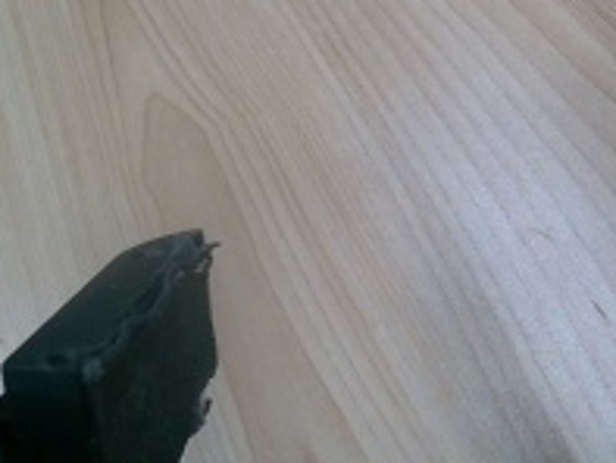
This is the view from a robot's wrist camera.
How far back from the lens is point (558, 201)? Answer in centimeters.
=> 17.8
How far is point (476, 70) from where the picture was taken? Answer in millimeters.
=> 204
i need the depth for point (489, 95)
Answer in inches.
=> 7.8
